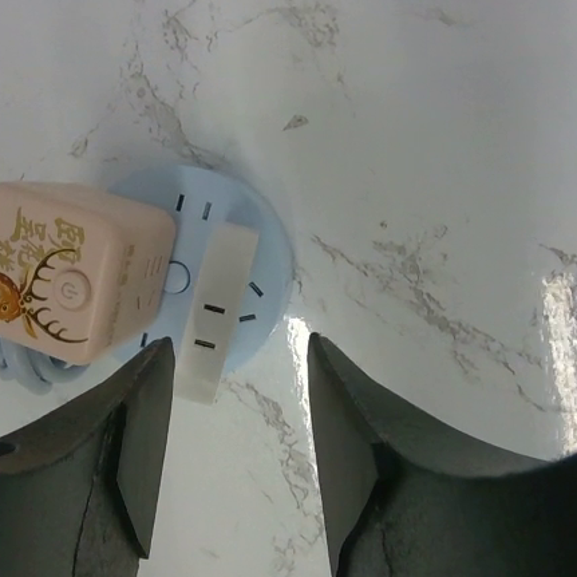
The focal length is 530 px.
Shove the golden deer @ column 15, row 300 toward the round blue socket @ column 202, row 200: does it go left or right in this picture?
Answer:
Right
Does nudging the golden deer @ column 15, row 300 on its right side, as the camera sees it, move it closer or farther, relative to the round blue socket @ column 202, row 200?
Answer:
Farther
